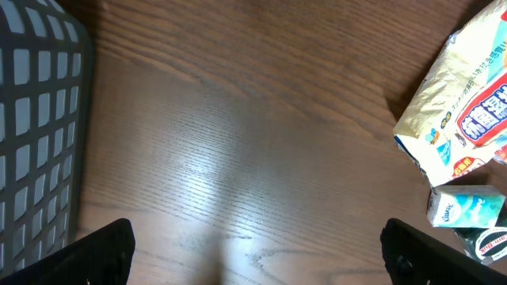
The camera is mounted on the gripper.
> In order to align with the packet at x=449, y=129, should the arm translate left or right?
right
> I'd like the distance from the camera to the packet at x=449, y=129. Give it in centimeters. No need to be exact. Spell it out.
twenty-six centimetres
